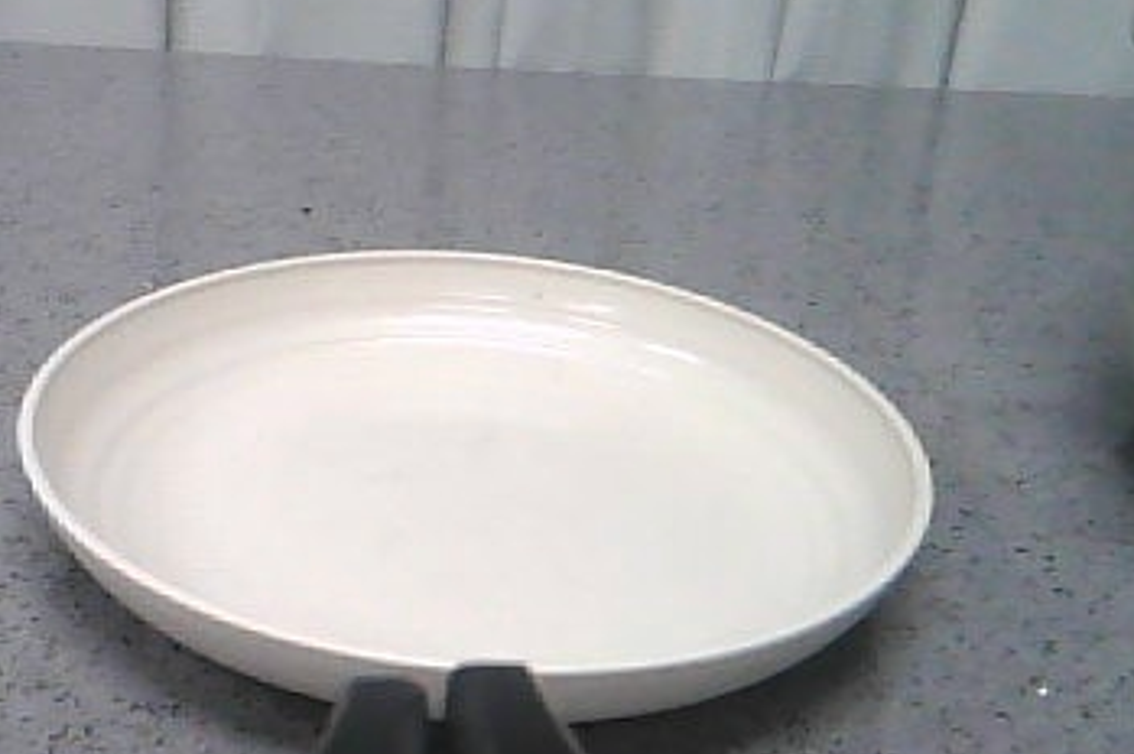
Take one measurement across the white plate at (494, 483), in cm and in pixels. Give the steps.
True span ≈ 18.5 cm
Opposite edges: (21, 446), (928, 517)
Span in pixels = sqrt((928 - 21)^2 + (517 - 446)^2) = 910 px
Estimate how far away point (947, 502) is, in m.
0.39
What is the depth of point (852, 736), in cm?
30.4
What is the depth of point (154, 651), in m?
0.32
